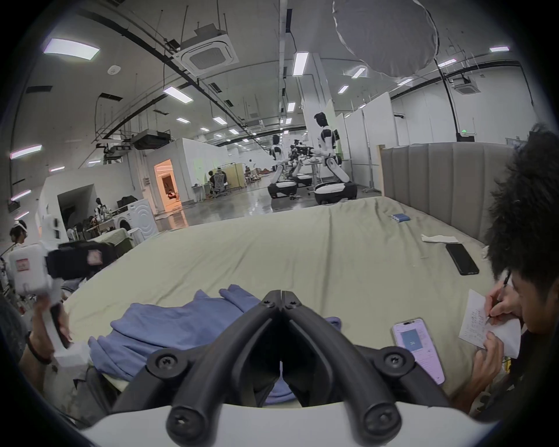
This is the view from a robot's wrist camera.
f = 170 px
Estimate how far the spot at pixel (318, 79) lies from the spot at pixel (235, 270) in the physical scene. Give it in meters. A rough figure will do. approx 7.14 meters
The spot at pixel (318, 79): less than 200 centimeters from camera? no
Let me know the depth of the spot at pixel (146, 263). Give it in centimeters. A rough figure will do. 68 centimeters, roughly.
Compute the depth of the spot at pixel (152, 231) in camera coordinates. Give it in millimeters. 2474 millimeters.
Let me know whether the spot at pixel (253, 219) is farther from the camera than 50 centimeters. yes
